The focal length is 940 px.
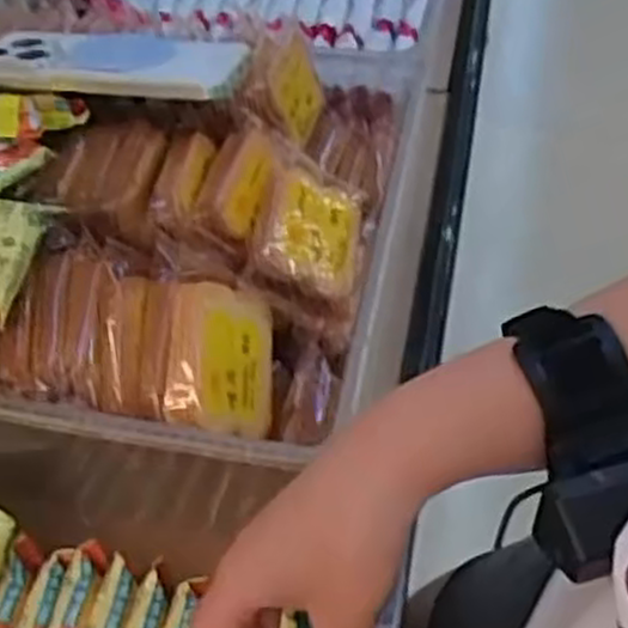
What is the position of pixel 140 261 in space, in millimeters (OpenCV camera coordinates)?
(-88, -27, 472)

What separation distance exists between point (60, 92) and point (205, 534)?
0.261 meters

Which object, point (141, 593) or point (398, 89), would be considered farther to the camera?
point (398, 89)

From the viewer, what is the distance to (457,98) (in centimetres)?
83.5

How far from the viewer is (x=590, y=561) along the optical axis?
1.089 ft

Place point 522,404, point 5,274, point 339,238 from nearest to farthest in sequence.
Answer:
1. point 522,404
2. point 5,274
3. point 339,238

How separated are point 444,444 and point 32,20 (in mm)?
421

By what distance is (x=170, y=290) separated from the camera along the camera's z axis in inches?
18.09

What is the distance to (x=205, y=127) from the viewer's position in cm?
52.7

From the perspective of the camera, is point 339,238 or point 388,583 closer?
point 388,583

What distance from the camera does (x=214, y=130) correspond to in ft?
1.731

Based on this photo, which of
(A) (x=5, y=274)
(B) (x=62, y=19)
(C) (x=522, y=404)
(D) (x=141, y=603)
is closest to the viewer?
(C) (x=522, y=404)

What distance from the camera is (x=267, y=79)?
0.545m

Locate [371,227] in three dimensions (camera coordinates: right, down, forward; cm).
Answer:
(3.3, -5.0, 54.6)

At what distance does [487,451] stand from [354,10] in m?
0.457

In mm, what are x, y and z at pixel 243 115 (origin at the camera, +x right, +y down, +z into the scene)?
(-40, -111, 522)

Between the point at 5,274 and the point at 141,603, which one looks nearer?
the point at 5,274

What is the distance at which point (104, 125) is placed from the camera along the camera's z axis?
526 mm

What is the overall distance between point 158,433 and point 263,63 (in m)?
0.236

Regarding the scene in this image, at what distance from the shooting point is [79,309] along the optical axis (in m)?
0.456

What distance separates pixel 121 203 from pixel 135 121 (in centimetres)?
6.7

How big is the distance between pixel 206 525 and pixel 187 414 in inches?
4.69

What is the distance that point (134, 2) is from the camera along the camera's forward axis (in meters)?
0.687
